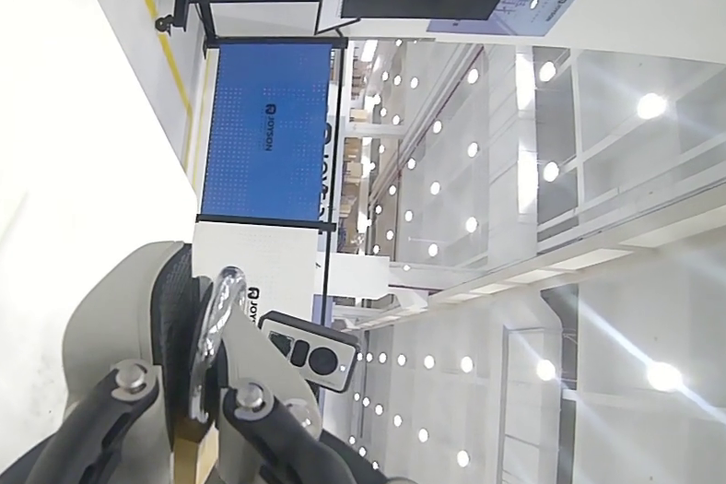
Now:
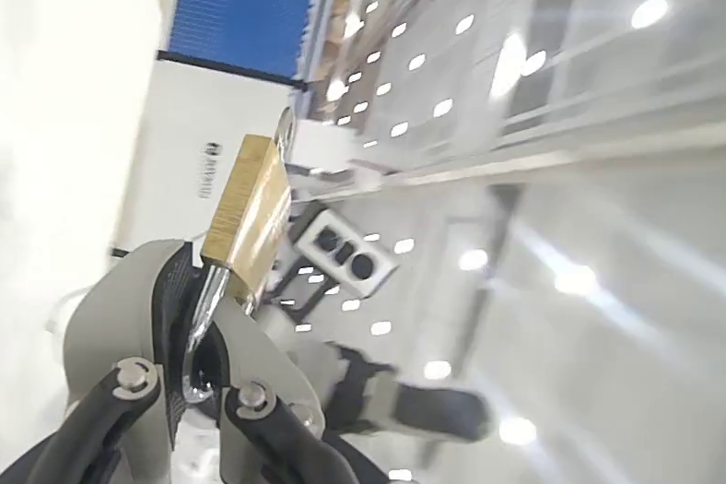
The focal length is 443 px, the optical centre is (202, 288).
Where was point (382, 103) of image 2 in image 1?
[409, 229]
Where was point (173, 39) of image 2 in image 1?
[206, 203]
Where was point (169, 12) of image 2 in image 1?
[199, 184]
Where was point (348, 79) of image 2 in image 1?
[372, 213]
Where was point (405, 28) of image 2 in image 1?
[416, 161]
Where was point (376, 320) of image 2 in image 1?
[455, 449]
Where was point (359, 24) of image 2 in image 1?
[371, 165]
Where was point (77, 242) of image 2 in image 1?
hidden
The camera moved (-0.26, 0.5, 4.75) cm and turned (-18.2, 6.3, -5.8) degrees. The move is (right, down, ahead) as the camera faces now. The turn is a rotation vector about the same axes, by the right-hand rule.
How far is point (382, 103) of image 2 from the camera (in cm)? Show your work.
Match in image 1: (409, 229)
Lens distortion: small
Corrected for the turn = (409, 229) rotated by (18.2, -6.3, 5.8) degrees = (380, 102)
Disparity in x = 380 - 382 = -2 px, too small to triangulate
Estimated depth ≈ 628.8 cm
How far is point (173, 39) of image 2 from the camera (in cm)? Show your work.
Match in image 1: (206, 203)
Lens distortion: small
Corrected for the turn = (206, 203) rotated by (18.2, -6.3, 5.8) degrees = (172, 40)
Disparity in x = 172 - 173 = -1 px, too small to triangulate
Estimated depth ≈ 300.5 cm
